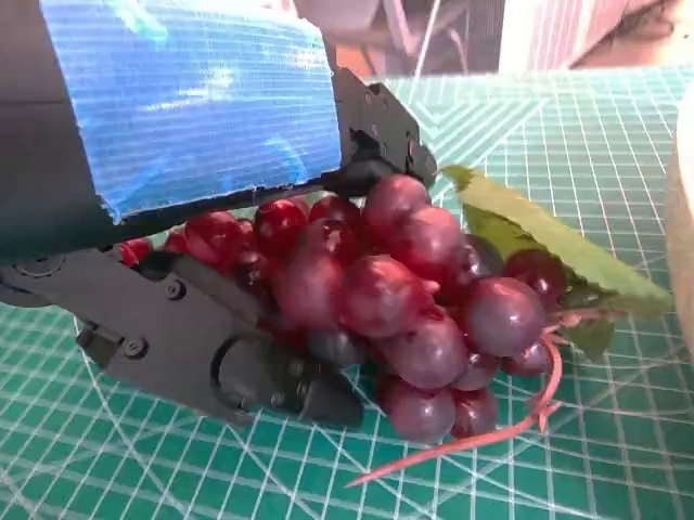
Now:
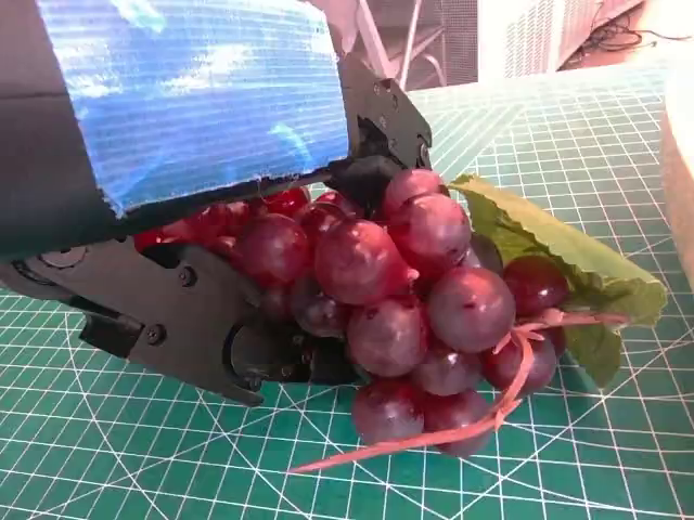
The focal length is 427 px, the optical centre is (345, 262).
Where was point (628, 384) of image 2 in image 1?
[606, 396]
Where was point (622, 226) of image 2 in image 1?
[622, 239]
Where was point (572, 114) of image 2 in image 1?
[587, 116]
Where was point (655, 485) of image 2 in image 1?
[617, 495]
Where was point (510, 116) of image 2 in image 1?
[524, 112]
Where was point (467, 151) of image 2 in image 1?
[478, 146]
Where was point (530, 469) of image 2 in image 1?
[503, 469]
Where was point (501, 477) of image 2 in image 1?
[475, 474]
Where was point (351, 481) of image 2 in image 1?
[334, 465]
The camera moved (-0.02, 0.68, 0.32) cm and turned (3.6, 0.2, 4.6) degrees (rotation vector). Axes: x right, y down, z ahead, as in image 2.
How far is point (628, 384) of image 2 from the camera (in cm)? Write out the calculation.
In image 1: (606, 396)
Lens distortion: small
Corrected for the turn = (606, 396) rotated by (-3.6, -0.2, -4.6) degrees = (620, 404)
Shift in y = 404 - 384 = 20 px
Pixels from centre = 404 - 262 = 142 px
Depth = (focal length * move down - pixels from centre * move ahead) / shift = (427 * 0.68 - 142 * 0.32) / 20 = (290.36 - 45.44) / 20 = 244.92 / 20 = 12.2 cm
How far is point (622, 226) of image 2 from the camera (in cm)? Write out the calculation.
In image 1: (622, 239)
Lens distortion: small
Corrected for the turn = (622, 239) rotated by (-3.6, -0.2, -4.6) degrees = (617, 244)
Shift in y = 244 - 226 = 18 px
Pixels from centre = 244 - 262 = -18 px
Depth = (focal length * move down - pixels from centre * move ahead) / shift = (427 * 0.68 - (-18) * 0.32) / 18 = (290.36 - (-5.76)) / 18 = 296.12 / 18 = 16.5 cm
